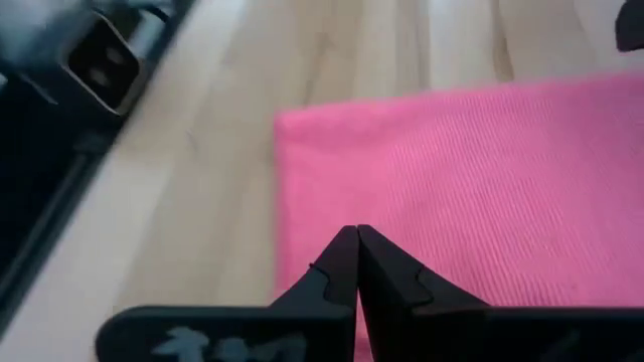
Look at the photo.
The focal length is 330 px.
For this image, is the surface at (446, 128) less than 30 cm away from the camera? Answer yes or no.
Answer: yes
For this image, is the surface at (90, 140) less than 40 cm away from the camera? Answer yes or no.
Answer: yes
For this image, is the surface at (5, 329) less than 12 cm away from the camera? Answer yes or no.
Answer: no
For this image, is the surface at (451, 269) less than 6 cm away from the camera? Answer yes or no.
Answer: no
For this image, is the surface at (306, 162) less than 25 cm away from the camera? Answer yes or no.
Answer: yes
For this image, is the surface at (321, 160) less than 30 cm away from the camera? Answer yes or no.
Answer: yes
